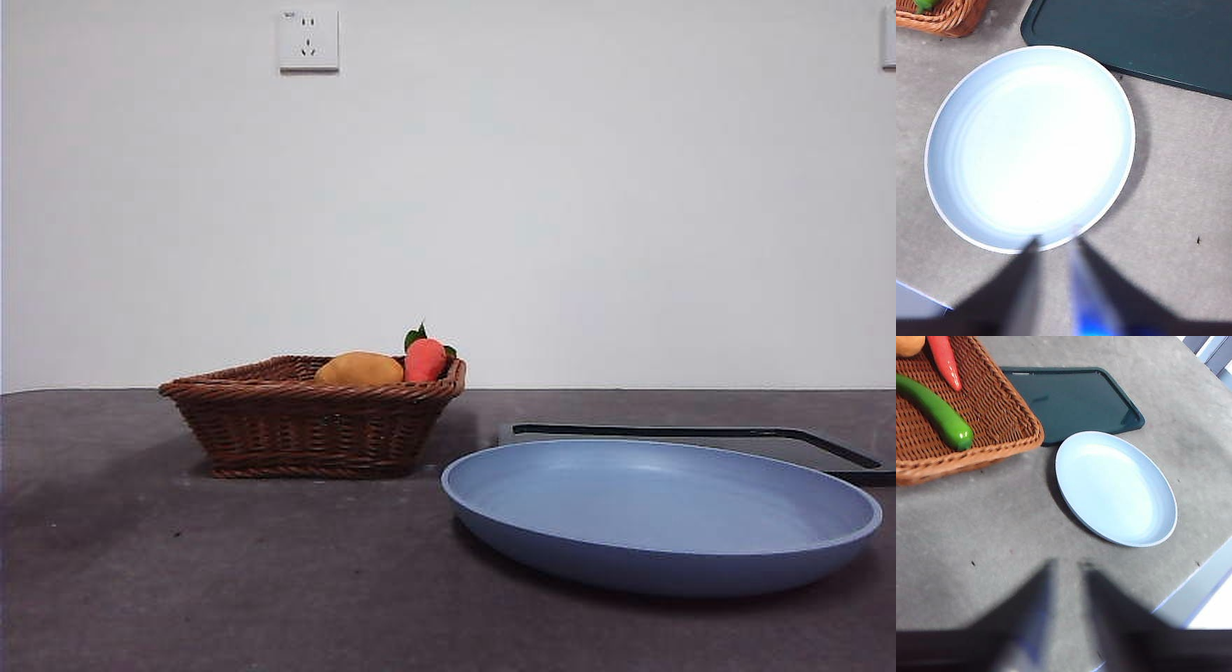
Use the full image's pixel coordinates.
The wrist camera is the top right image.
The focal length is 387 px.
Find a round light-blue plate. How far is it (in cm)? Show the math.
Location: (1030, 146)
Endpoints: (951, 229), (1108, 71)
Apparent size = sqrt((1108 - 951)^2 + (229 - 71)^2) = 223 px
Real size: about 20.0 cm
Distance = focal length * real size / apparent size = 387 * 20.0 / 223 = 34.7 cm
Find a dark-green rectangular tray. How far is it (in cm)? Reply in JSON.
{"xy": [1179, 24], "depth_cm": 37.0}
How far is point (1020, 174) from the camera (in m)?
0.371
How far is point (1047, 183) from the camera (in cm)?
36.1
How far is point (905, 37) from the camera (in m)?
0.462
